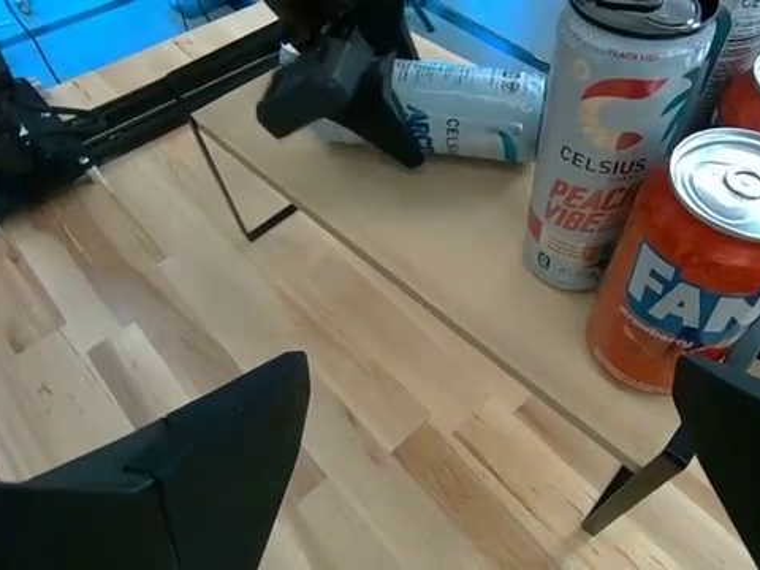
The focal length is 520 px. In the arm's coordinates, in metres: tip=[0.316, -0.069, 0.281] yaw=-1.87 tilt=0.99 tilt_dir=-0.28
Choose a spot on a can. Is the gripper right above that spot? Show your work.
Can: at (719, 243)
Spot straight below the gripper: (488, 568)
Gap right in the image ≈ 0.077 m
Gap up in the image ≈ 0.063 m
Image right, in the arm's axes = (cos(yaw), sin(yaw)) = (cos(-1.87), sin(-1.87)) = (-0.295, -0.956)
Image up, in the arm's axes = (-sin(yaw), cos(yaw)) = (0.956, -0.295)
Move = gap right × image right + gap up × image up = 0.077 × (-0.295, -0.956) + 0.063 × (0.956, -0.295) = (0.038, -0.092) m
New position = tip + move = (0.316, -0.069) + (0.038, -0.092) = (0.354, -0.161) m
Length of the move = √(0.038² + (-0.092)²) = 0.100 m
Lined up (within 0.02 m)? 0.100 ≥ 0.02, so no
